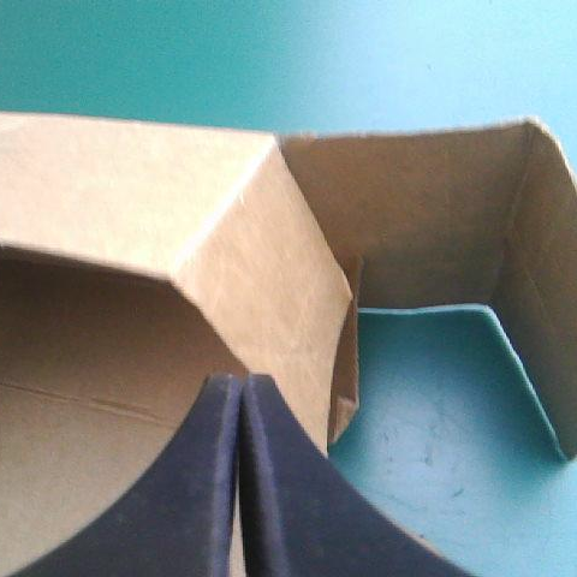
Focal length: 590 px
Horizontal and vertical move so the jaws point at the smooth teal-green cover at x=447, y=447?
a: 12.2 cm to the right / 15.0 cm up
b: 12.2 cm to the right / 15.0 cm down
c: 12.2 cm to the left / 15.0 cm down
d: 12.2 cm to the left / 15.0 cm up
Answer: b: 12.2 cm to the right / 15.0 cm down
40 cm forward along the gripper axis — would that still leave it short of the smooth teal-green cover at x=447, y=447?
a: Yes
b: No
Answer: b: No
